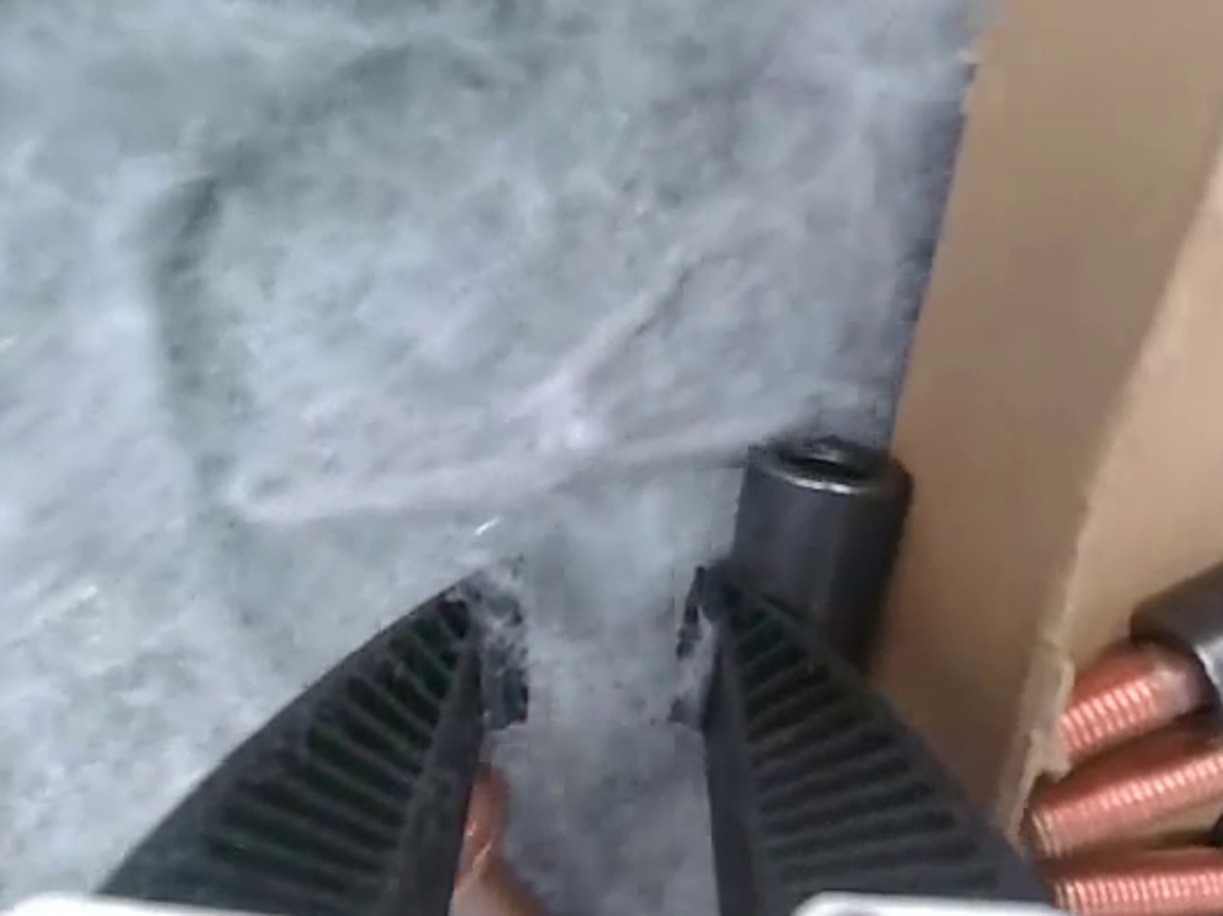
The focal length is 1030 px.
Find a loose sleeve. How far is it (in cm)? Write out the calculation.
Location: (820, 526)
Edges: (738, 523), (893, 563)
Size in pixels = √((893 - 738)² + (563 - 523)²) = 160 px
Physical size ≈ 2.0 cm
Depth = focal length · physical size / size in pixels = 1030 · 2.0 / 160 = 12.9 cm
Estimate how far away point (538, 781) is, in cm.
13.6
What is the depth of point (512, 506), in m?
0.12
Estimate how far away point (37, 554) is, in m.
0.12
